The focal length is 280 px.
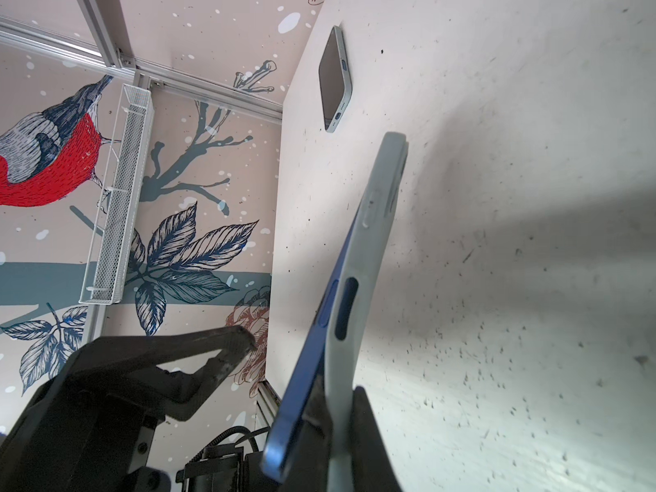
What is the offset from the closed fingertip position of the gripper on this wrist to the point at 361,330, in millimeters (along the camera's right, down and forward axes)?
(9, -21, 2)

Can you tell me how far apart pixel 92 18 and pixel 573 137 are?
0.824 m

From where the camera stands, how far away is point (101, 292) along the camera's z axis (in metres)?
0.606

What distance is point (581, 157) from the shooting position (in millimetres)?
121

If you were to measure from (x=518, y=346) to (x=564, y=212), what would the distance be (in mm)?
66

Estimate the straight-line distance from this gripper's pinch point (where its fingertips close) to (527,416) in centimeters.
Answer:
10.6

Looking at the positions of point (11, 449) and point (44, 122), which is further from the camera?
point (44, 122)

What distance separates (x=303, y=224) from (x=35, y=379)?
622 mm

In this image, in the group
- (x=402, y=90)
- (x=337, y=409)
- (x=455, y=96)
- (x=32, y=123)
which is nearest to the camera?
(x=337, y=409)

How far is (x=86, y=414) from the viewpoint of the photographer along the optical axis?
13.7 cm

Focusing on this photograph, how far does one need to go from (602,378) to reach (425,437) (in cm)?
12.1

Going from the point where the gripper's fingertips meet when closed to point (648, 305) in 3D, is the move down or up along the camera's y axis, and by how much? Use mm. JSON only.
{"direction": "up", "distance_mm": 28}

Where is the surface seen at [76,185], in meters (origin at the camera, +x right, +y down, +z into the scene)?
(-0.576, -0.130, 0.660)

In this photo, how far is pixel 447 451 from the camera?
0.175 m

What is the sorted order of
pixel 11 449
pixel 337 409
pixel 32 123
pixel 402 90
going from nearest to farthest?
pixel 337 409
pixel 11 449
pixel 402 90
pixel 32 123

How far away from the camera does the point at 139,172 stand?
2.119ft

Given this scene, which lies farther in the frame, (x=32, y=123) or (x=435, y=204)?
(x=32, y=123)

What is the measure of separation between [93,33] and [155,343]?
0.771 metres

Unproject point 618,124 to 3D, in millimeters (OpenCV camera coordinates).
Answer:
(122, -48, 109)

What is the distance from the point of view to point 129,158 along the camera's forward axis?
654 millimetres

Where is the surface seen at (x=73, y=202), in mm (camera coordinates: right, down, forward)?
(-577, -93, 653)

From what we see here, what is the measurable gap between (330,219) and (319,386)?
314 millimetres

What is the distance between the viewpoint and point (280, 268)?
0.640 meters

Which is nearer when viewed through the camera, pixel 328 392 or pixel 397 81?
pixel 328 392

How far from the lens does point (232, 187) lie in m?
0.789

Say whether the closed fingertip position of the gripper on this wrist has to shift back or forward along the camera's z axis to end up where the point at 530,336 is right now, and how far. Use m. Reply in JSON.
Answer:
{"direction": "forward", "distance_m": 0.040}

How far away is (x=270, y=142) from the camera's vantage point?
0.847 metres
